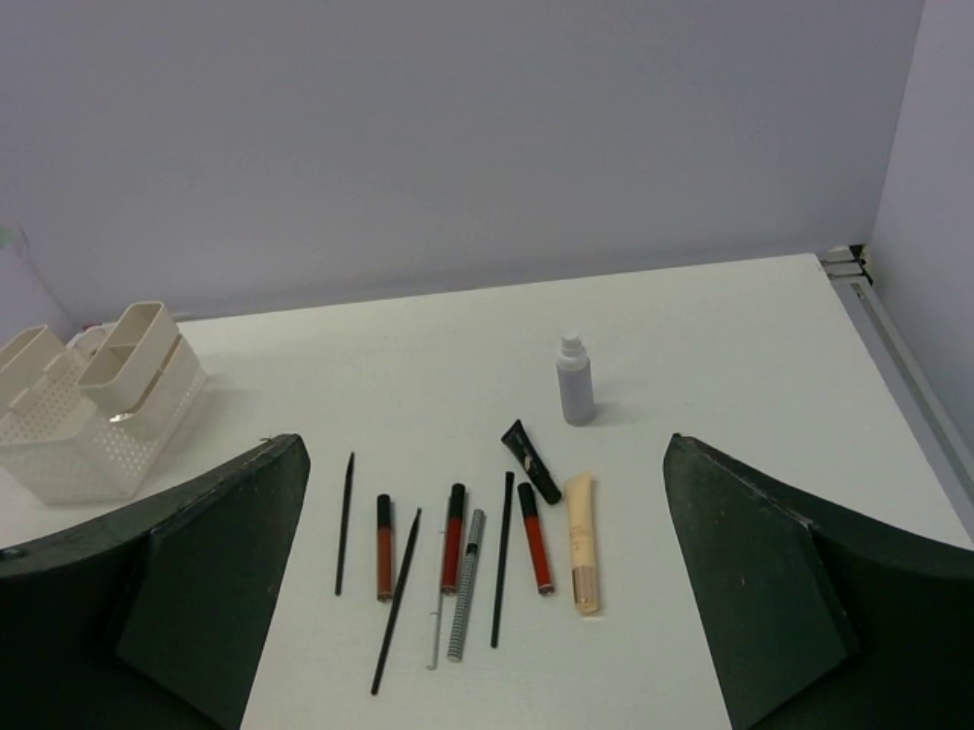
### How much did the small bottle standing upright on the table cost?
I can't tell what the bottle cost from this photo.

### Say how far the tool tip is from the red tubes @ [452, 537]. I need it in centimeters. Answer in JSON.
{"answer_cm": 37.9}

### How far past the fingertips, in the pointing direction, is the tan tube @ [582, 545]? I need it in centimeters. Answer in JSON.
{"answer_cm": 11.9}

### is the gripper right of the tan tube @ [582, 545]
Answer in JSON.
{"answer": false}

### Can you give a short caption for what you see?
Cosmetics laid out on a white table

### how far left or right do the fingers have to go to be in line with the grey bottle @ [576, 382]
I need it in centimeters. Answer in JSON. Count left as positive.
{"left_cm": -8.4}

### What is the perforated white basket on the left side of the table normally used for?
It is normally used for storing and organizing small items.

